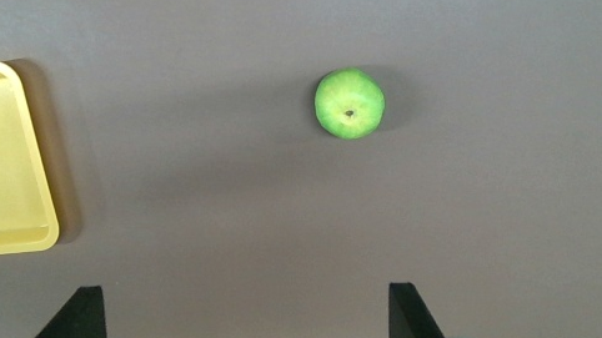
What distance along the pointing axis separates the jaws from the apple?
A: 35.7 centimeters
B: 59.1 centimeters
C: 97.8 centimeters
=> A
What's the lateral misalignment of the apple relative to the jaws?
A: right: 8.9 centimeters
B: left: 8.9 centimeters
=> A
